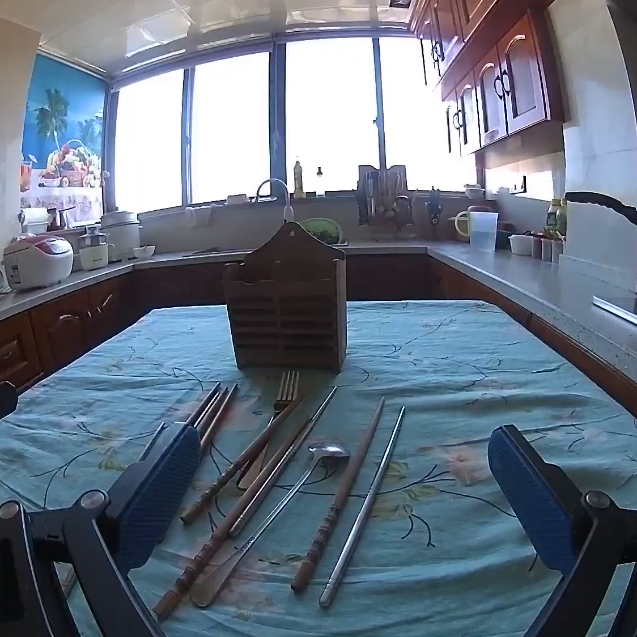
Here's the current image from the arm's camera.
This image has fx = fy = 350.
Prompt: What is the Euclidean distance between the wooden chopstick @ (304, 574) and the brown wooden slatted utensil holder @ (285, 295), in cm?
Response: 31.1 centimeters

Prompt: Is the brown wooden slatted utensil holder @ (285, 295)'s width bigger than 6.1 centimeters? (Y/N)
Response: Y

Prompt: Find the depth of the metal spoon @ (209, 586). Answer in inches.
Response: 5.8 inches

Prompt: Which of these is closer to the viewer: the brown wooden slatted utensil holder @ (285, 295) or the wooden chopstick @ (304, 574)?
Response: the wooden chopstick

